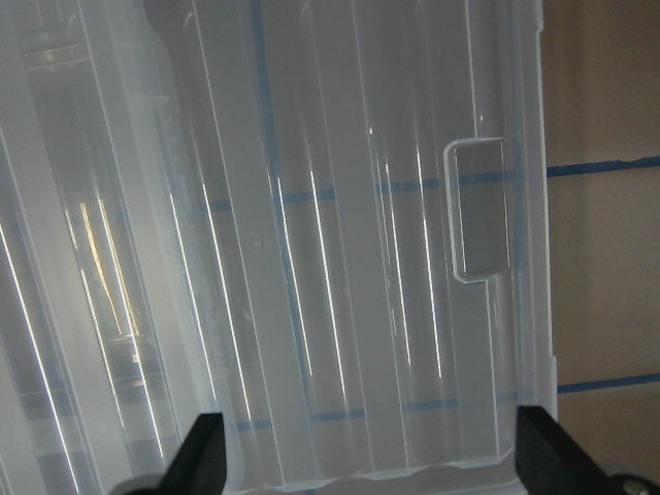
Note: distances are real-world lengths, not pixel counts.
How far is the spot at <384, 38> away from the spot at <590, 283>? Round it.
About 0.32 m.
how far away is the spot at <628, 258> from the spot at <602, 436>
Round it.
About 0.21 m.
Looking at this photo, would you say the spot at <561, 333> is nearer to the camera than the spot at <384, 38>? (Y/N)
N.
the depth at the spot at <631, 229>? Round it.
About 0.49 m.
Say whether the spot at <636, 171> is located less than 0.8 m from the camera that shot this. (Y/N)
Y.
What's the length of the vector from the spot at <636, 171> to the spot at <631, 229>? Round it.
About 0.06 m.
